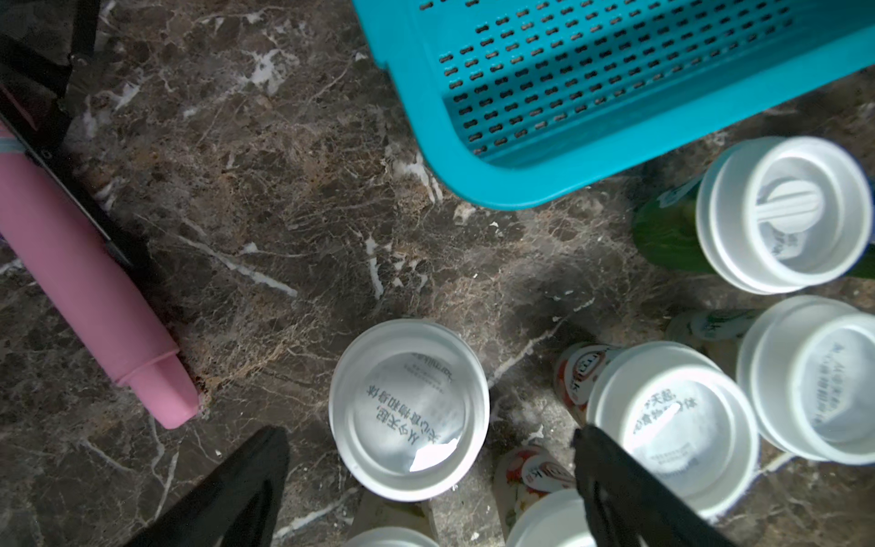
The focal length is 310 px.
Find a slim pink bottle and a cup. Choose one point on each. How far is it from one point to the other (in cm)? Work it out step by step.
Slim pink bottle: pixel (141, 344), depth ~ 17.4 cm
Cup: pixel (408, 395), depth ~ 13.5 cm
Offset in the image plane ~ 15.5 cm
Depth offset = 17.4 - 13.5 = 3.9 cm
Total distance = sqrt(offset in the image plane**2 + depth offset**2) = sqrt(15.5**2 + 3.9**2) = 16.0 cm
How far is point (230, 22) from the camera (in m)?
0.205
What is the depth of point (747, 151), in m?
0.143
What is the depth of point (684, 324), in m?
0.203
